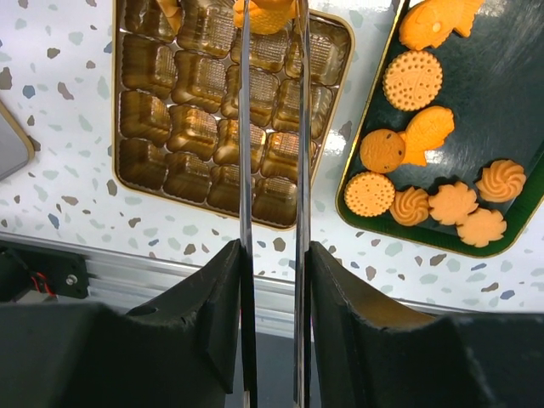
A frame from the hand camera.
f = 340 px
The real-world distance between the cookie seen at (268, 13) and the spot at pixel (58, 382) is approximately 225 mm.
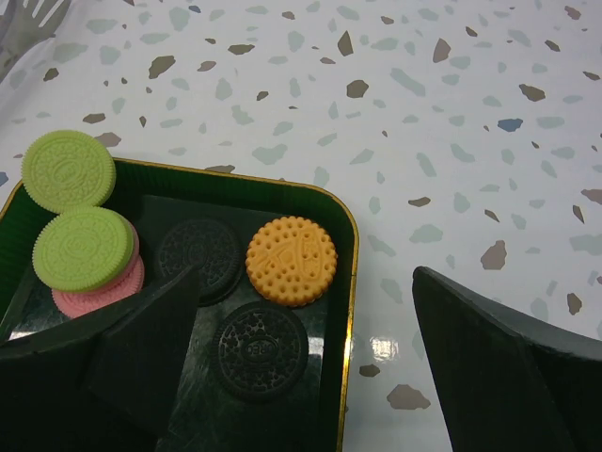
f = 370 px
The real-world distance between the spot at pixel (576, 293) and the spot at pixel (82, 84) is approximately 338 mm.
